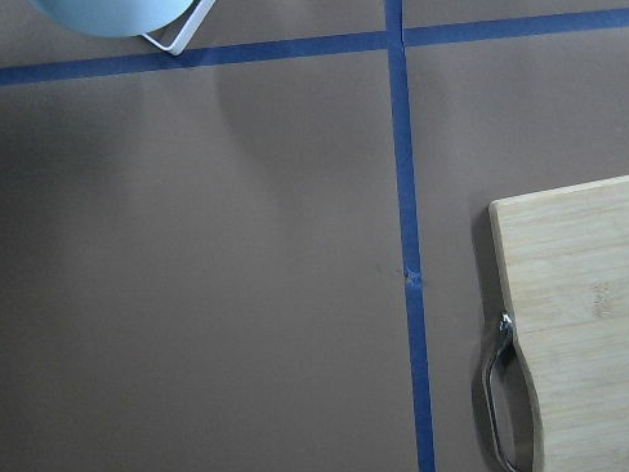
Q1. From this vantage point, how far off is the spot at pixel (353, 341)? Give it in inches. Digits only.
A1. 13.1

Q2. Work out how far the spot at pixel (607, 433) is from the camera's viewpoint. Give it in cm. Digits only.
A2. 31.2

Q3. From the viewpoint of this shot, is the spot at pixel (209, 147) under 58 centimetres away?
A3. Yes.

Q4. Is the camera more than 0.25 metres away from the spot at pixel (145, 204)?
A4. Yes.

